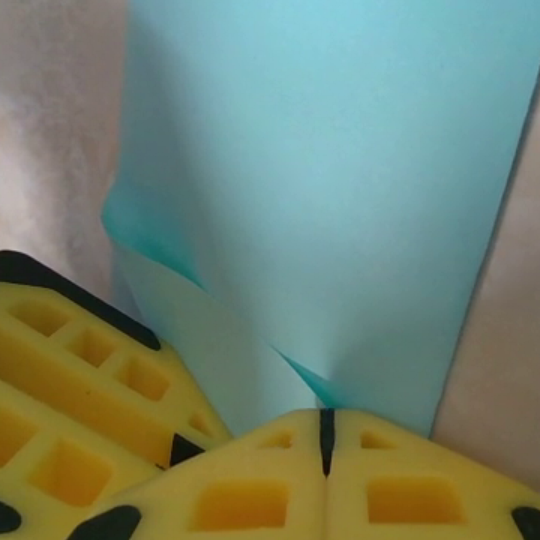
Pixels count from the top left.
Relative to the gripper's current aim, how far over and up or down is the teal paper sheet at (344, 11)? Move 0.1 inches right and 2.5 inches up.
Along the line the hand is pointing, how far ahead of the fingertips does the teal paper sheet lie? The teal paper sheet: 0.9 inches.
